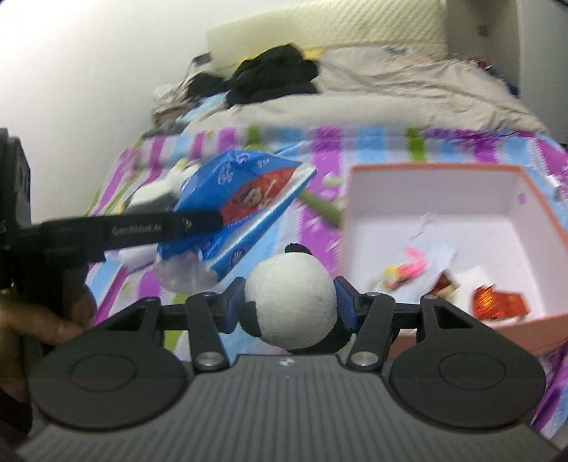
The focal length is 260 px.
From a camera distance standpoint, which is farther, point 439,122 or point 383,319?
point 439,122

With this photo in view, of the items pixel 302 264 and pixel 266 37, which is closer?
pixel 302 264

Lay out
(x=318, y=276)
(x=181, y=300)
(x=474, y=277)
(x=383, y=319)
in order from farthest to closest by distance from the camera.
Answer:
(x=181, y=300), (x=474, y=277), (x=318, y=276), (x=383, y=319)

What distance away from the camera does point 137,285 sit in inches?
18.68

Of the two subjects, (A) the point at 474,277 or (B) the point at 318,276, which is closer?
(B) the point at 318,276

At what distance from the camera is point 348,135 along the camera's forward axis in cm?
69.1

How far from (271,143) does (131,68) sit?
5.164 feet

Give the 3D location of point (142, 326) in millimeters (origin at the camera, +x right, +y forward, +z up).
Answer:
(-45, 67, -33)

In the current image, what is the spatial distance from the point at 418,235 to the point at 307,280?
0.393 meters

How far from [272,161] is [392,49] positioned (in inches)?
50.49

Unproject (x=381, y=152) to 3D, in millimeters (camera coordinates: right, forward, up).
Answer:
(243, 650, 176)

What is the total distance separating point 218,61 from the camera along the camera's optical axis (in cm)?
179.4

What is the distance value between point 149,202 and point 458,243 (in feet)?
2.156

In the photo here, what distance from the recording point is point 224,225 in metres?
0.219

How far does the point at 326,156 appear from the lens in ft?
2.249

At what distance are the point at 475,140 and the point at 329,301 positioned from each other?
0.726 metres

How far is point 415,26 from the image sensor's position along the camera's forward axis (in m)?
1.341

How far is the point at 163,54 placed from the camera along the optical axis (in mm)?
1773

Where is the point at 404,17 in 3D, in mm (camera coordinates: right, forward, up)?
(819, 1320, 1433)

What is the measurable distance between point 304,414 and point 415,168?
448 millimetres

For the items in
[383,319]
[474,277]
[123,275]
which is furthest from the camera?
[123,275]

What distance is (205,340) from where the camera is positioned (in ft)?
0.211

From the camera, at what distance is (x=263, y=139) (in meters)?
0.785
